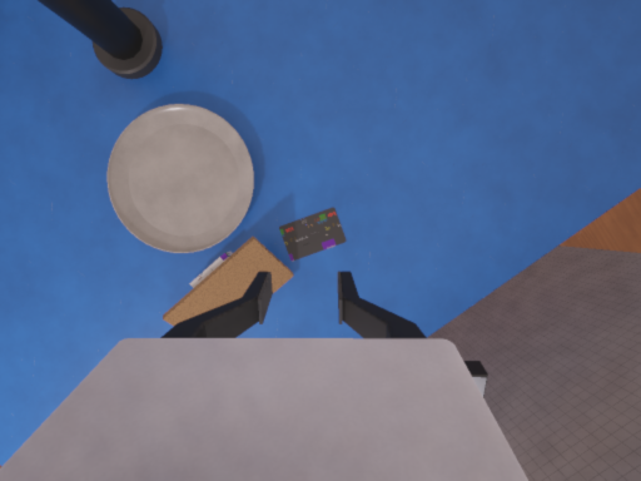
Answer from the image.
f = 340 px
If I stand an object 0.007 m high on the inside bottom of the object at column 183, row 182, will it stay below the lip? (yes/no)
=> yes
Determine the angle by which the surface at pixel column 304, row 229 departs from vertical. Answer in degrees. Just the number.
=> 90
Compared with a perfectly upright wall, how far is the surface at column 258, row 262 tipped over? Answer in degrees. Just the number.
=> 58
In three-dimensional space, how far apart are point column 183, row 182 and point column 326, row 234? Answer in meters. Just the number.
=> 0.219
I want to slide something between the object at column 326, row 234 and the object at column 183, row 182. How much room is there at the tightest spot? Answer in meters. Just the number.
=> 0.051
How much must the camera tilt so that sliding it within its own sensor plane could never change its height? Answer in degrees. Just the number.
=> 3
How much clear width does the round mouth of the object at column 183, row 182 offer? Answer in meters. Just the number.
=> 0.205
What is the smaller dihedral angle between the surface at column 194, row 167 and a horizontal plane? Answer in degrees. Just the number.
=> 0
